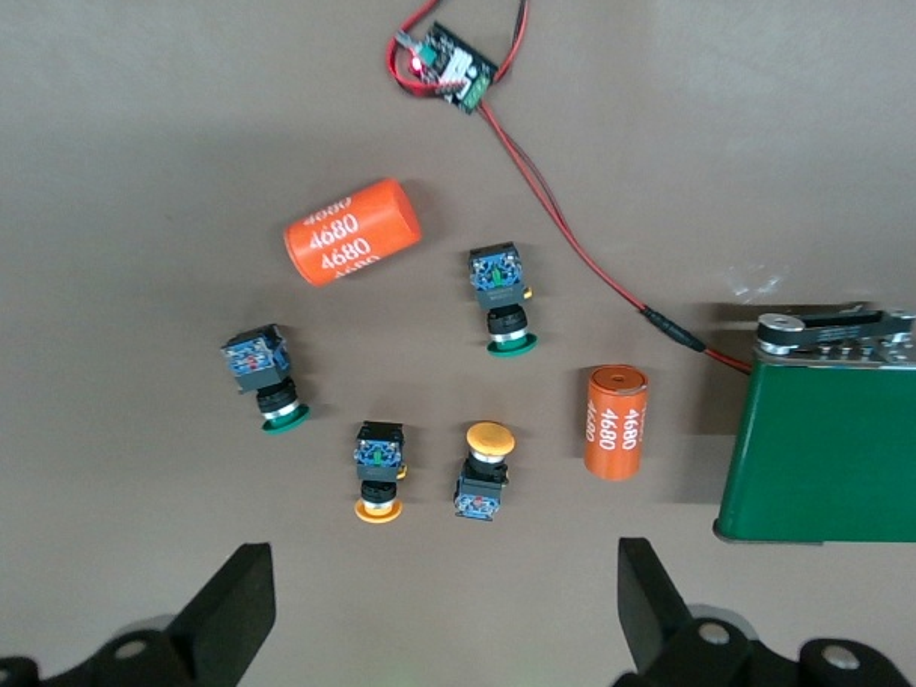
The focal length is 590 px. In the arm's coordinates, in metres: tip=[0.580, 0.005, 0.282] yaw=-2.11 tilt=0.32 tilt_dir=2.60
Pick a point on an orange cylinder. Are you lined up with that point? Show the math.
Orange cylinder: at (372, 223)
Where the gripper would land: (471, 272)
Error right in the picture: about -0.061 m
Error up in the picture: about 0.040 m
Picture right, in the arm's axes = (cos(yaw), sin(yaw)) = (cos(-2.11), sin(-2.11)) = (-0.513, -0.858)
Picture up, in the arm's axes = (-sin(yaw), cos(yaw)) = (0.858, -0.513)
Move = error right * picture right + error up * picture up = -0.061 * (-0.513, -0.858) + 0.040 * (0.858, -0.513) = (0.066, 0.032) m
Target = tip + move = (0.580, 0.005) + (0.066, 0.032) = (0.646, 0.037) m
Length of the move = sqrt(0.066^2 + 0.032^2) = 0.073 m
Lined up (within 0.02 m)? 0.073 >= 0.02, so no
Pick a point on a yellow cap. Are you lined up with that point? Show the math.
Yellow cap: at (490, 439)
Where the gripper would land: (471, 272)
Error right in the picture: about 0.011 m
Error up in the picture: about -0.138 m
Picture right, in the arm's axes = (cos(yaw), sin(yaw)) = (cos(-2.11), sin(-2.11)) = (-0.513, -0.858)
Picture up, in the arm's axes = (-sin(yaw), cos(yaw)) = (0.858, -0.513)
Move = error right * picture right + error up * picture up = 0.011 * (-0.513, -0.858) + (-0.138) * (0.858, -0.513) = (-0.124, 0.061) m
Target = tip + move = (0.580, 0.005) + (-0.124, 0.061) = (0.456, 0.066) m
Length of the move = sqrt((-0.124)^2 + 0.061^2) = 0.138 m
Lined up (within 0.02 m)? 0.138 >= 0.02, so no
